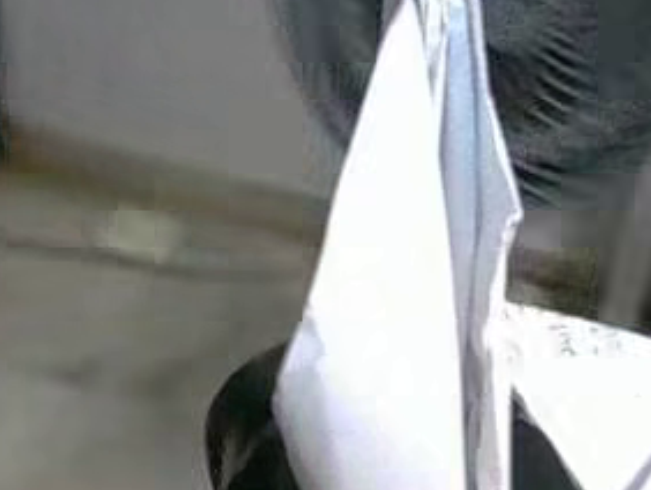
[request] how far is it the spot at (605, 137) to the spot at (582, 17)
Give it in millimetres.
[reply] I'd say 66 mm.
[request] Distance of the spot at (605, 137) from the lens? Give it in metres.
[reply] Its depth is about 0.533 m.
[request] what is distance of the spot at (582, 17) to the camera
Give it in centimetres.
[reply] 51.7 cm.
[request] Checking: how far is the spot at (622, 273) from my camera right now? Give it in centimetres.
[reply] That's 107.2 cm.
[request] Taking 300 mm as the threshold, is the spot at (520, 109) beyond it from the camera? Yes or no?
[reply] yes
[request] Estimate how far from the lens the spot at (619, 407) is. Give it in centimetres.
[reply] The depth is 10.7 cm.
